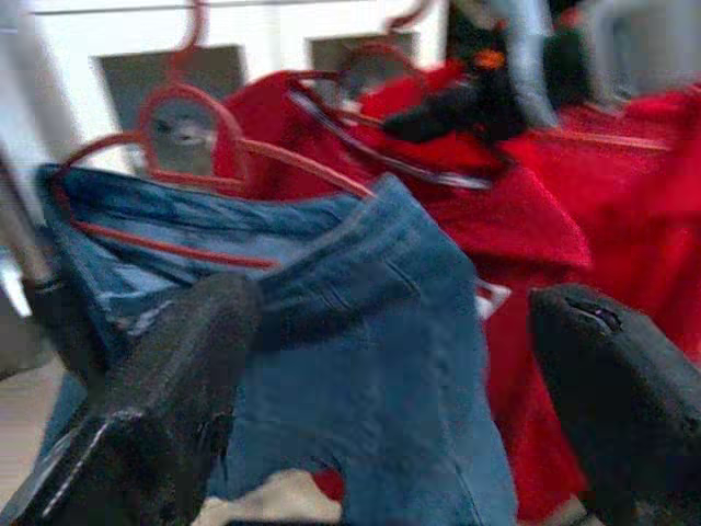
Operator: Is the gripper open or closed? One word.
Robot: Open
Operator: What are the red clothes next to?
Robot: The red clothes are next to a blue denim garment.
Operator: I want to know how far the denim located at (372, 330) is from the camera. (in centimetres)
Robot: 29.4 cm
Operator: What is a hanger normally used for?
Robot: It is used to hang up clothes.
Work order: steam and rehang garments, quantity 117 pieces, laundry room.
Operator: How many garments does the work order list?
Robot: 117 pieces
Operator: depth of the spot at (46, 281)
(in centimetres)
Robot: 26.9 cm
